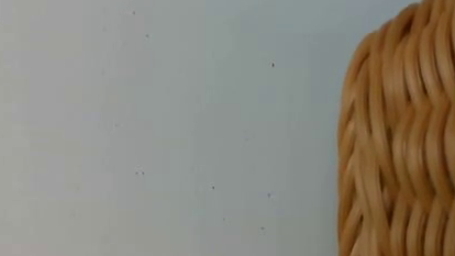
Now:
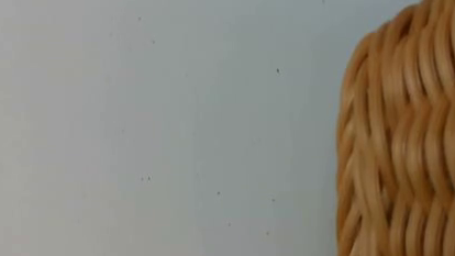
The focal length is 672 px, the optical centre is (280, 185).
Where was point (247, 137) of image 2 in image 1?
[246, 135]
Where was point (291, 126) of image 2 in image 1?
[290, 124]
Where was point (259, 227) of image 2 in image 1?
[258, 226]
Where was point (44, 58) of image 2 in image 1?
[41, 56]
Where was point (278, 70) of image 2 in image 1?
[276, 68]
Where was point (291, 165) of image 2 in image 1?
[290, 163]
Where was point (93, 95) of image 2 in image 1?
[91, 93]
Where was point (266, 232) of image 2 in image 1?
[265, 230]
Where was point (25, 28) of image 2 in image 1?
[22, 25]
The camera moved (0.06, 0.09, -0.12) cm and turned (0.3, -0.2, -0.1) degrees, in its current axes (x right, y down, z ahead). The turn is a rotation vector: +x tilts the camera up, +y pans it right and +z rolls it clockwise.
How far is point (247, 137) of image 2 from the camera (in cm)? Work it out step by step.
Same point in image 1: (246, 135)
Lens distortion: small
Corrected for the turn = (246, 135) rotated by (-0.3, 0.2, 0.1) degrees = (248, 138)
Shift in x = 248 - 247 = 1 px, too small to triangulate
Depth by eye ≈ 29.6 cm
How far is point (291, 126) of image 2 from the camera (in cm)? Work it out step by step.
Same point in image 1: (290, 124)
Lens distortion: small
Corrected for the turn = (290, 124) rotated by (-0.3, 0.2, 0.1) degrees = (292, 128)
Shift in y = 128 - 126 = 2 px, too small to triangulate
Depth by eye ≈ 31.0 cm
